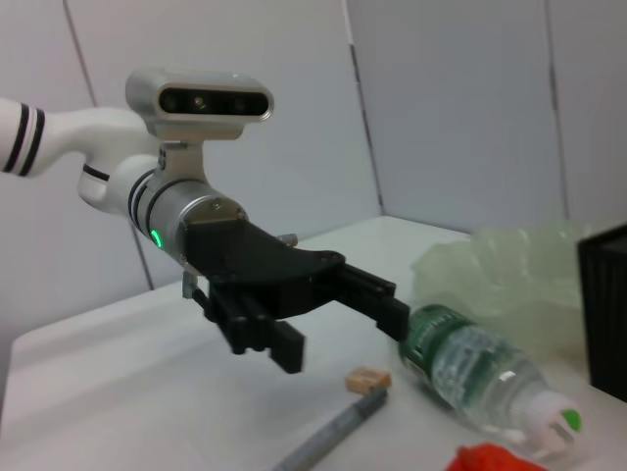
**Distance, the spot at pixel [306, 417] to the bottle seen at [480, 364], in meters?**
0.152 m

**How far away from the viewer does the spot at pixel [443, 182] sit, in meters?**
0.854 m

**how far away is the bottle seen at [480, 364] from the camera in this shot
Measure in meters.**
0.387 m

**Please tell me the depth of the spot at pixel [52, 292] as seen from the camera. Measure in meters.**
0.851 m

**nearer the camera? the spot at pixel [297, 171] or the spot at pixel [101, 402]**
the spot at pixel [101, 402]

**How far from the camera would you say the spot at pixel [306, 417] is, in meters?**
0.467 m

